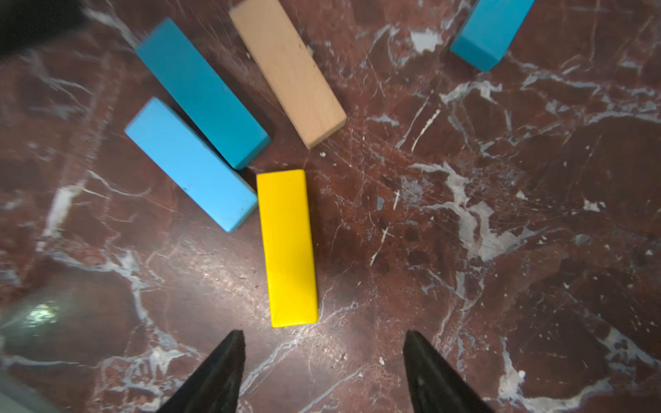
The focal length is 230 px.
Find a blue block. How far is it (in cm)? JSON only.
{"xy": [170, 56], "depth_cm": 14.2}
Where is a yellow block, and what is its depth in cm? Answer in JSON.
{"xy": [281, 187], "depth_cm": 14.5}
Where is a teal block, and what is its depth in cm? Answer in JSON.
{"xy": [485, 36], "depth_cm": 14.3}
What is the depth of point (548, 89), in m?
0.159
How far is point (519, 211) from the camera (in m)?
0.161
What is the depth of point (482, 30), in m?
0.143
